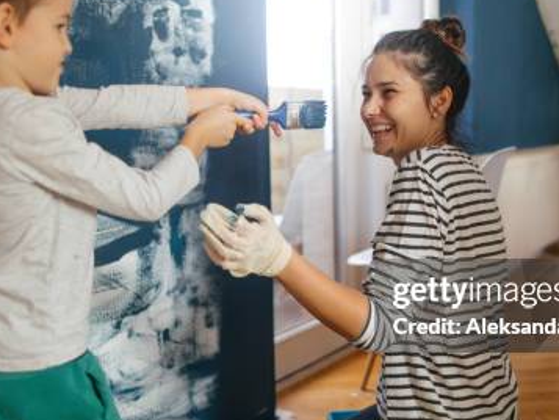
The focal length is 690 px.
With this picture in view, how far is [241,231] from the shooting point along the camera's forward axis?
941mm

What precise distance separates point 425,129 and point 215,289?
34.4 inches

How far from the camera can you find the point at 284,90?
235 cm

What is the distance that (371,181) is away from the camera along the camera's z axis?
9.35 feet

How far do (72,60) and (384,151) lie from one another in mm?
674

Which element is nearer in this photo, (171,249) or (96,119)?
(96,119)

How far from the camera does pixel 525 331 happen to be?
2.09m

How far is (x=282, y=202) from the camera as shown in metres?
2.51

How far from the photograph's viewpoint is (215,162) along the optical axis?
1.84 m

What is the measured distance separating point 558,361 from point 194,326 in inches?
62.7

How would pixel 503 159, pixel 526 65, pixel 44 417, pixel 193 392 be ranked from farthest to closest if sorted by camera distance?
pixel 526 65 > pixel 503 159 > pixel 193 392 > pixel 44 417

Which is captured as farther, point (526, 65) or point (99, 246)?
point (526, 65)

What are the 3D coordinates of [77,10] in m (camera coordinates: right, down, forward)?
(-0.42, -0.42, 1.43)

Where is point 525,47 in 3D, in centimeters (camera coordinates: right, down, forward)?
(136, -90, 377)

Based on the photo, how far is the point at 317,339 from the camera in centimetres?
264

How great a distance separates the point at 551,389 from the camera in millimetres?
2420

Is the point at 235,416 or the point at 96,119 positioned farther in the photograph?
the point at 235,416

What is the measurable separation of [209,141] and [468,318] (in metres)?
0.49

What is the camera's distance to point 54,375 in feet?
3.10

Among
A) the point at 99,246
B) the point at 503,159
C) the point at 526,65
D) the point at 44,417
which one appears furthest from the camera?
the point at 526,65

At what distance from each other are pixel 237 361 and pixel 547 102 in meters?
2.91

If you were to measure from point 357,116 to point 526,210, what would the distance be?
1.40 meters

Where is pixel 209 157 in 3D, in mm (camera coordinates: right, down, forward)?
(-186, -139, 1818)
